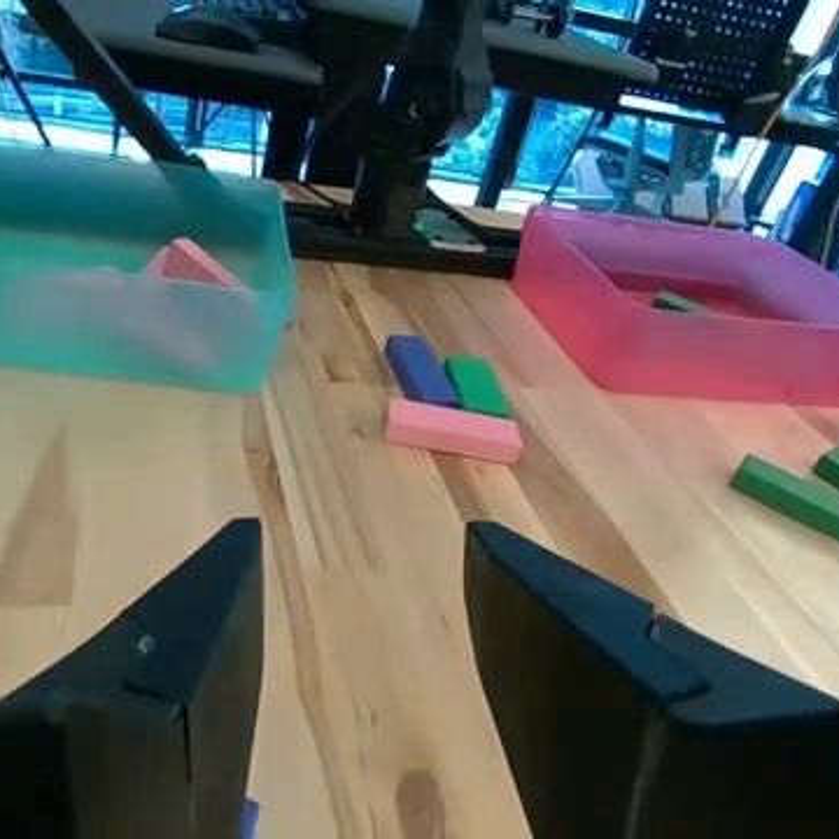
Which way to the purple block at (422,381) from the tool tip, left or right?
right
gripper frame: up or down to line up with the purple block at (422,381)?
down
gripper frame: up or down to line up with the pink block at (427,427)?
down
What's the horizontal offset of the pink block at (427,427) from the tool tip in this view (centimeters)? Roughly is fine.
right by 5
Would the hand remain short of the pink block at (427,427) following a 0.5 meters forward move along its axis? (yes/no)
No.
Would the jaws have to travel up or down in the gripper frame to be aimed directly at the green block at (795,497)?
down
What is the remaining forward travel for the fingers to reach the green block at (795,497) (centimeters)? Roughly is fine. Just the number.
29
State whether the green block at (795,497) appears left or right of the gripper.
right
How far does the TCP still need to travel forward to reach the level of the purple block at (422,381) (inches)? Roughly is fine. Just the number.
13
